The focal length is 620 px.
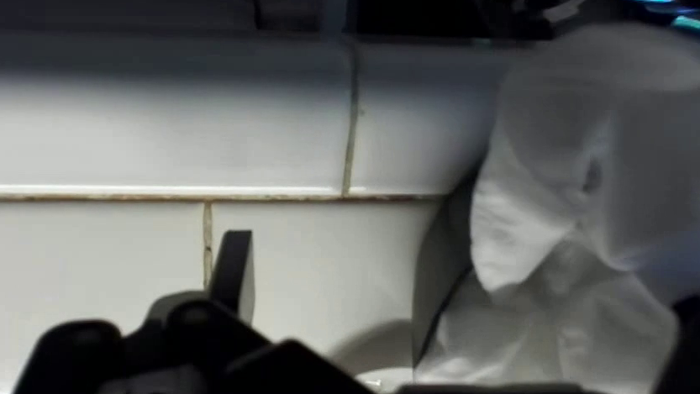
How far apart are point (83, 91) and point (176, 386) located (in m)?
0.083

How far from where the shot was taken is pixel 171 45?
162mm

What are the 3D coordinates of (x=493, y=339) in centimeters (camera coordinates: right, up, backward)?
(3.7, -3.7, -16.6)

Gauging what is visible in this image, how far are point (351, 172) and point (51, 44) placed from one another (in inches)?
3.46

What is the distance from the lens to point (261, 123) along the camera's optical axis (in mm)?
167

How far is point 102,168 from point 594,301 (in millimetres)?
130

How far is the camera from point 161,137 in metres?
0.163

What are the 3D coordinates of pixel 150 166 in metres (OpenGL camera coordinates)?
(-0.055, 0.008, -0.166)

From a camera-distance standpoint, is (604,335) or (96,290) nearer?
(604,335)

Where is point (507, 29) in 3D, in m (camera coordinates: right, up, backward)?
(0.077, 0.083, -0.308)

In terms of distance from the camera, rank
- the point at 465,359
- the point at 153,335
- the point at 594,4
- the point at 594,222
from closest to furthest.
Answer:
the point at 153,335 → the point at 594,222 → the point at 465,359 → the point at 594,4

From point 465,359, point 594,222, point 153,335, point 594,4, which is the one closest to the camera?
point 153,335

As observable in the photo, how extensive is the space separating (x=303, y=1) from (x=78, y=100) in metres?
0.251

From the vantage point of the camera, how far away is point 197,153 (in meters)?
0.167

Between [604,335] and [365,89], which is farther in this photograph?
[365,89]

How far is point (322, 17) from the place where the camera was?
27.5cm

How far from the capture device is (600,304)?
0.494 feet

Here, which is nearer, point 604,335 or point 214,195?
point 604,335

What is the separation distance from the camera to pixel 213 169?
170 mm

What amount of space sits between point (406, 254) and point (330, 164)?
4.0cm

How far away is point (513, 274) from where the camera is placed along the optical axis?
160 millimetres

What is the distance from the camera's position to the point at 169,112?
16.0 cm
